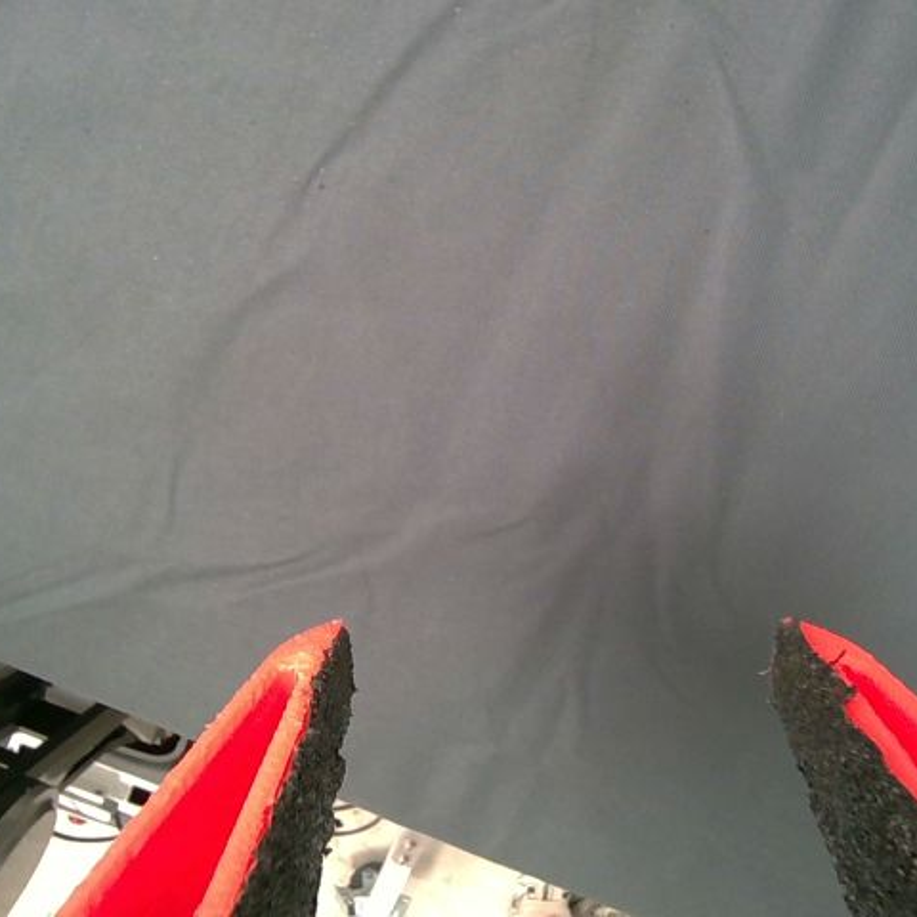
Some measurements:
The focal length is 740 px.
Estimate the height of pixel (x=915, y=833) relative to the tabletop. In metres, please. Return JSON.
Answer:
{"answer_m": 0.197}
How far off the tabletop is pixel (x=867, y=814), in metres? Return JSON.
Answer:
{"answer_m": 0.191}
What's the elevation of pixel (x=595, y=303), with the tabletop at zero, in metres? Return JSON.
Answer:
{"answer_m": 0.000}
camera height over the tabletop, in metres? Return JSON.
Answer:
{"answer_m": 0.253}
